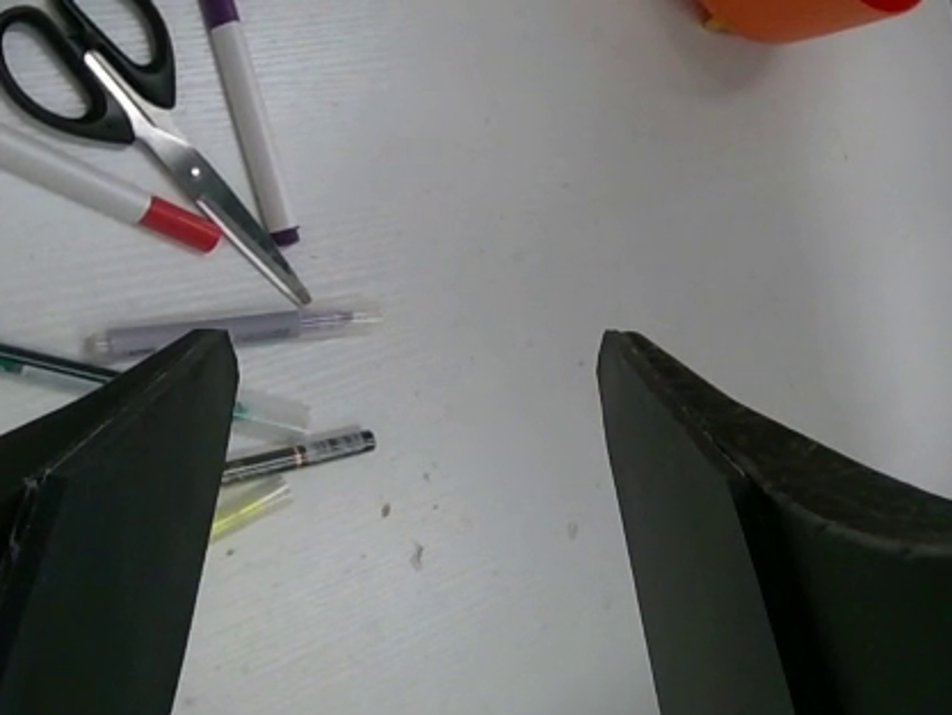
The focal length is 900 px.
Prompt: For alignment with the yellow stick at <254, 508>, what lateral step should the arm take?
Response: left 7 cm

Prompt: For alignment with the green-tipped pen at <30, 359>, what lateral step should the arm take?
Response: left 14 cm

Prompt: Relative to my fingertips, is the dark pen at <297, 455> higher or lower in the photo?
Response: lower

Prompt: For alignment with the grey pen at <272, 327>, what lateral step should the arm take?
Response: left 7 cm

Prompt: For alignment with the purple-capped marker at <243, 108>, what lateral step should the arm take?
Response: left 8 cm

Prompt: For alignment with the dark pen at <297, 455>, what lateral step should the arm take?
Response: left 6 cm

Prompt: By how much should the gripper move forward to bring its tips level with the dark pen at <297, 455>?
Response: about 8 cm

